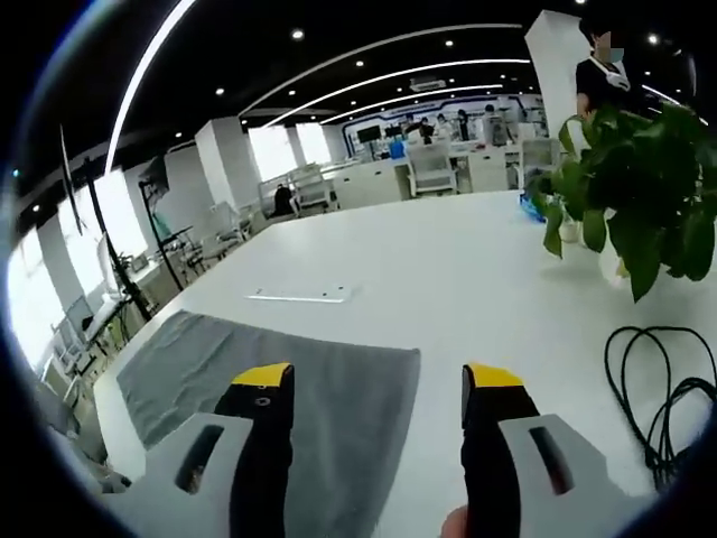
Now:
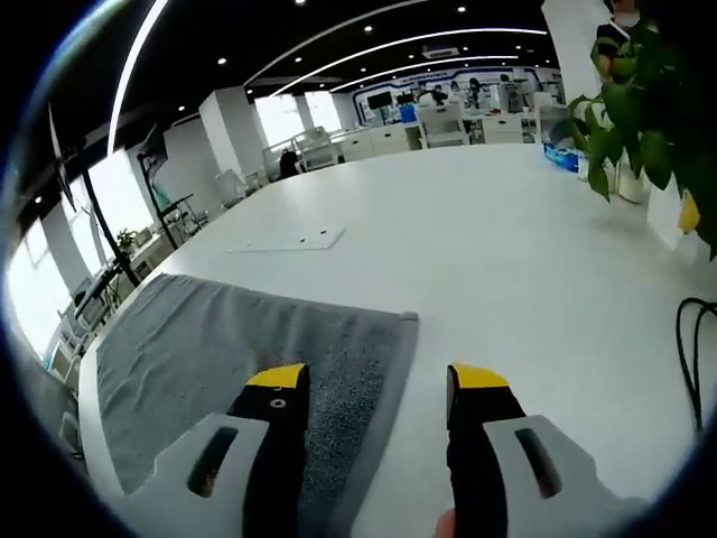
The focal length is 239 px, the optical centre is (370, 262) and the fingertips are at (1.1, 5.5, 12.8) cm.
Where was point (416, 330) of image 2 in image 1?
[419, 363]
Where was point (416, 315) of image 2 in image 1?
[418, 350]
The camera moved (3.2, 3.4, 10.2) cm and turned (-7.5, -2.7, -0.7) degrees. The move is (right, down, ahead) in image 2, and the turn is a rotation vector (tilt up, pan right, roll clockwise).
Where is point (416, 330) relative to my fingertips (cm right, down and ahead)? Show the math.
Same point in image 1: (419, 363)
Lens distortion: small
With the camera's turn undone = (419, 363) rotated by (7.5, 2.7, 0.7) degrees = (427, 329)
Parallax in x = 427 - 416 = 11 px
Pixels from centre = 427 - 370 = 57 px
Depth = (focal length · move right - pixels from centre · move ahead) / parallax = (239 · 3.2 - 57 · 10.2) / 11 = (764.8 - 581.4) / 11 = 183.4 / 11 = 16.7 cm
Right of the camera ≈ 3.4 cm
Down from the camera ≈ 5.0 cm
From the fingertips = (right, down, depth) - fingertips = (3.4, 5.0, 16.7) - (1.1, 5.5, 12.8) = (2.3, -0.5, 3.9) cm
Between the fingers? no
